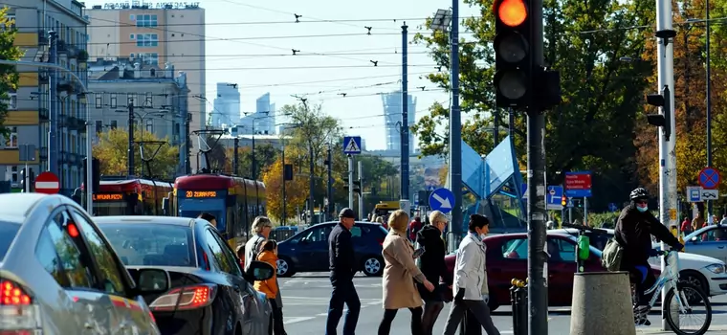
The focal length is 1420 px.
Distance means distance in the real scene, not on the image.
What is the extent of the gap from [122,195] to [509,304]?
2206cm

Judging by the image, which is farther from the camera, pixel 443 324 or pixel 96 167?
pixel 96 167

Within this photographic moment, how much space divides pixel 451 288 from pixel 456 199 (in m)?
18.8

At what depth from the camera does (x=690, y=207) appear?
7100cm

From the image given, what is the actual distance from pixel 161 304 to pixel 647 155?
55.2 meters

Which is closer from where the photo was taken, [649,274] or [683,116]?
[649,274]

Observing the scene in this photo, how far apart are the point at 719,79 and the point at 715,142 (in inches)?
141

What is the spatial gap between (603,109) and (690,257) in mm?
41954

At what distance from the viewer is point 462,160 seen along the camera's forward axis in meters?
43.2

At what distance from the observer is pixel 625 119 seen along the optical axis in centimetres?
6662

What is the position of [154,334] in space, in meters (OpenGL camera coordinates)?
(-1.01, -0.81, -6.88)

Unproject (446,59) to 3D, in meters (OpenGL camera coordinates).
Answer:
(3.66, 4.75, -62.56)

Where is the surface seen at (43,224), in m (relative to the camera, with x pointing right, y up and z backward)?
(-1.21, -0.22, -5.37)

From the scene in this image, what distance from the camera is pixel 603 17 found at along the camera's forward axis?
6316cm

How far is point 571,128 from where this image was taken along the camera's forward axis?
6316 centimetres

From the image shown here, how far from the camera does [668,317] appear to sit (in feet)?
54.5

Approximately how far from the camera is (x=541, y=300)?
12.6 meters

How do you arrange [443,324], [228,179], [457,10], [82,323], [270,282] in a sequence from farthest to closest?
[228,179] > [457,10] > [443,324] > [270,282] > [82,323]

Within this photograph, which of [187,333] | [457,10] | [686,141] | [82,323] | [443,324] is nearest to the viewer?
[82,323]

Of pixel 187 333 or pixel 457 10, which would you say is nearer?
pixel 187 333

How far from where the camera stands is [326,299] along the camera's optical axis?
2855 centimetres

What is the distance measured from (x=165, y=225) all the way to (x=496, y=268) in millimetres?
12679

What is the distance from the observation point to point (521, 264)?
2280cm
